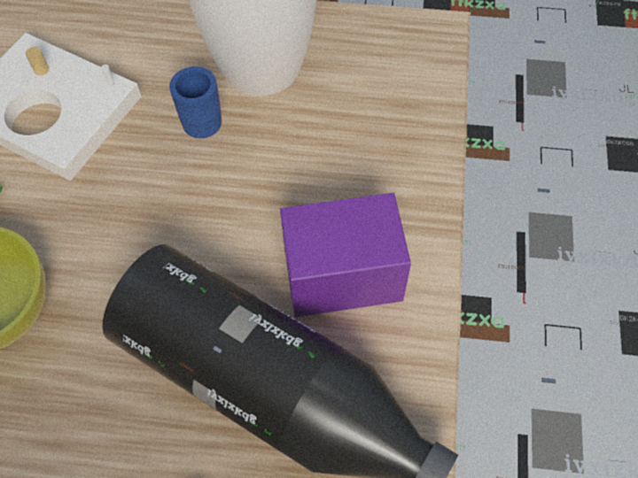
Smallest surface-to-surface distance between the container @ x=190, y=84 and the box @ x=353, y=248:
0.10 m
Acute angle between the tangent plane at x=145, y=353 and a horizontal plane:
69°
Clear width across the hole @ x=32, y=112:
0.04 m
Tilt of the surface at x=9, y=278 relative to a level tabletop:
0°
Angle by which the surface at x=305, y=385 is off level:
6°
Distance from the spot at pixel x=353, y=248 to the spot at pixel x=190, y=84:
0.18 m
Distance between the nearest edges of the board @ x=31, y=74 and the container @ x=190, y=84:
0.04 m
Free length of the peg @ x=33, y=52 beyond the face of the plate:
0.02 m
